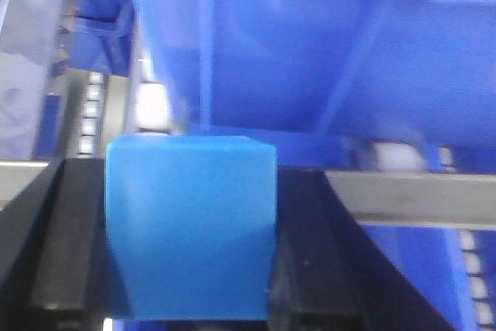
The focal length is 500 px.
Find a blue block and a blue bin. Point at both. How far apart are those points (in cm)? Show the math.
Blue block: pixel (193, 227), depth: about 9.9 cm
Blue bin: pixel (298, 3), depth: about 20.4 cm
Difference across the image: about 7.8 cm
Depth difference = 20.4 - 9.9 = 10.5 cm
Straight-line distance = sqrt(difference across the image^2 + depth difference^2) = sqrt(7.8^2 + 10.5^2) = 13.1 cm
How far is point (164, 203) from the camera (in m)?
0.098
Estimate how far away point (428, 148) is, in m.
0.325
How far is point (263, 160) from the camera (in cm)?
9.8
